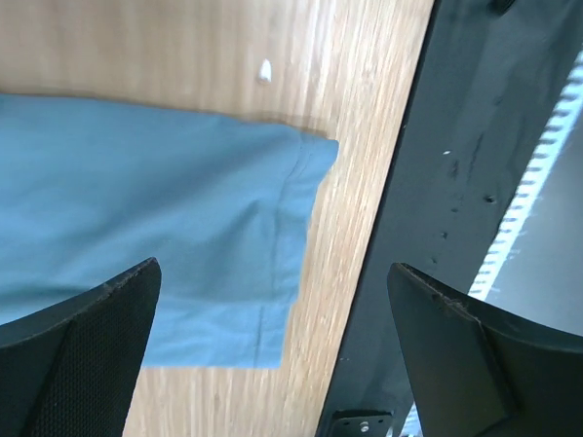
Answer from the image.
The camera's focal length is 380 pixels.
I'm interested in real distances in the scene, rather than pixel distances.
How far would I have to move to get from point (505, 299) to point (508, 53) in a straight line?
Roughly 8.8 in

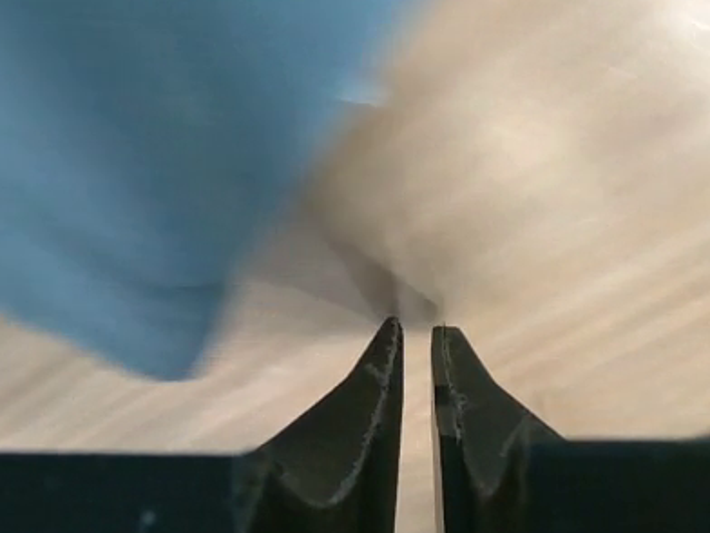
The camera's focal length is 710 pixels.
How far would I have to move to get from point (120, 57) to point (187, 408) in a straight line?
Roughly 4.0 in

